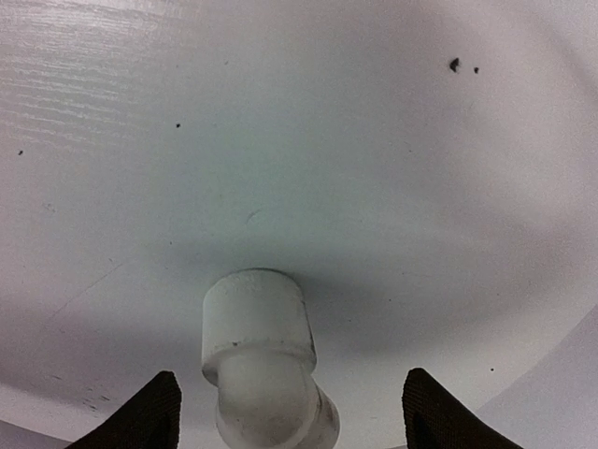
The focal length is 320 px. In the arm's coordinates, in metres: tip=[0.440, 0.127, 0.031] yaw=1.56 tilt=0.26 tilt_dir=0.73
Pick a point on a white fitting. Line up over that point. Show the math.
White fitting: at (258, 355)
Going straight down, the gripper lands at: (299, 386)
Error right in the image ~ -0.010 m
Error up in the image ~ 0.020 m
Image right, in the arm's axes = (cos(yaw), sin(yaw)) = (cos(1.56), sin(1.56)) = (0.011, 1.000)
Image up, in the arm's axes = (-sin(yaw), cos(yaw)) = (-1.000, 0.011)
Move = error right * image right + error up * image up = -0.010 * (0.011, 1.000) + 0.020 * (-1.000, 0.011) = (-0.020, -0.010) m
New position = tip + move = (0.440, 0.127) + (-0.020, -0.010) = (0.420, 0.117) m
Distance to move = sqrt((-0.020)**2 + (-0.010)**2) = 0.022 m
Lined up before the move (within 0.02 m)? 0.022 >= 0.02, so no
